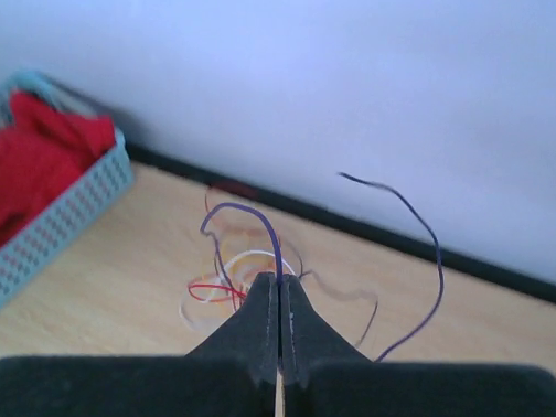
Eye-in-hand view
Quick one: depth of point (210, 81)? About 476mm.
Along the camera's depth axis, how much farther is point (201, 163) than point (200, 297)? About 117mm.
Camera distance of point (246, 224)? About 569mm.
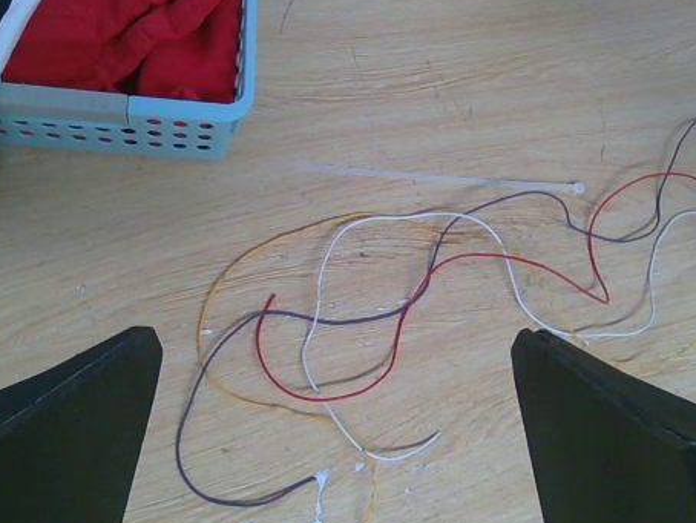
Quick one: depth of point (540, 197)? About 461mm.
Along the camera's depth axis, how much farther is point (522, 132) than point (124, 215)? About 105mm.
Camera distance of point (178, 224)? About 378mm.
